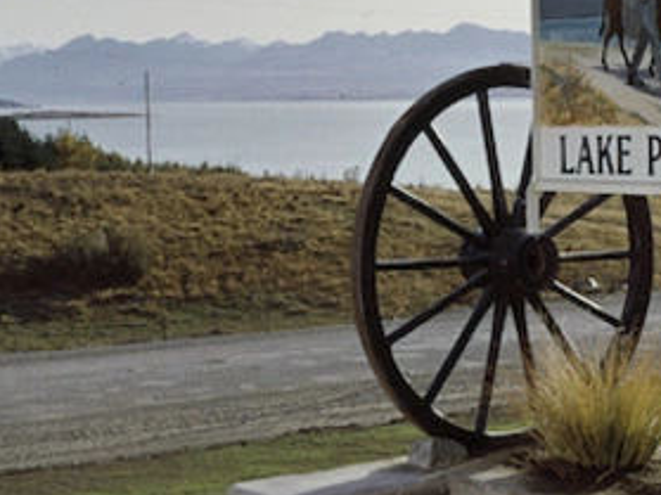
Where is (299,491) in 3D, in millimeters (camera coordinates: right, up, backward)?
(-119, -962, -6258)

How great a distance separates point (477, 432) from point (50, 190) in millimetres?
14145

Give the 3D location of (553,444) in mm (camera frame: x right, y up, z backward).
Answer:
(880, -776, -6213)

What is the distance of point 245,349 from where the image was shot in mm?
15293

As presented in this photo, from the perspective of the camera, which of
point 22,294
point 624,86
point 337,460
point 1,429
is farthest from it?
point 22,294

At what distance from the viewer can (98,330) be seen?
1672 cm

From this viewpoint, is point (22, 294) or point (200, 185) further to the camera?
point (200, 185)

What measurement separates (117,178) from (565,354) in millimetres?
14863

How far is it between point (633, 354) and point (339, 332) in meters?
9.84

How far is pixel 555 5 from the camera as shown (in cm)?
672

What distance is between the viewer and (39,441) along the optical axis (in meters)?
11.1

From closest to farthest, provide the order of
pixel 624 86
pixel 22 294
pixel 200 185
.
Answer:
pixel 624 86 → pixel 22 294 → pixel 200 185

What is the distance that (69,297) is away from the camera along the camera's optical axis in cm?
1736

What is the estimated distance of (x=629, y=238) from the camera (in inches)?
280

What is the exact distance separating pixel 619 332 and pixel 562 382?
0.59m

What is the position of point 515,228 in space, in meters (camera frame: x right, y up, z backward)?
(0.82, 0.08, -6.97)

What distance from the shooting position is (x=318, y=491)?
626cm

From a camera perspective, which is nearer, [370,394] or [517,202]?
[517,202]

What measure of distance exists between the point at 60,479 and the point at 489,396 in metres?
3.89

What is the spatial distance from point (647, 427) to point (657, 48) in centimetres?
151

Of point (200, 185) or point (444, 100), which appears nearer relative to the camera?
point (444, 100)

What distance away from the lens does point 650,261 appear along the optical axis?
23.0 feet

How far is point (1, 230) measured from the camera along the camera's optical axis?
18.6 meters
